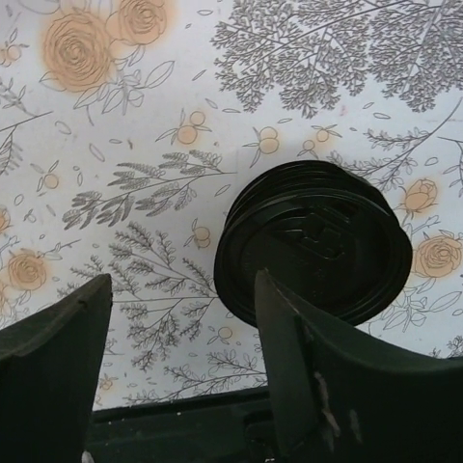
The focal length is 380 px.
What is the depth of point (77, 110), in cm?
22.3
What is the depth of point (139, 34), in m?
0.209
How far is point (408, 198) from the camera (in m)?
0.218
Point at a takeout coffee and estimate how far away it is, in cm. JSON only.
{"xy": [312, 253], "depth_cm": 19.0}
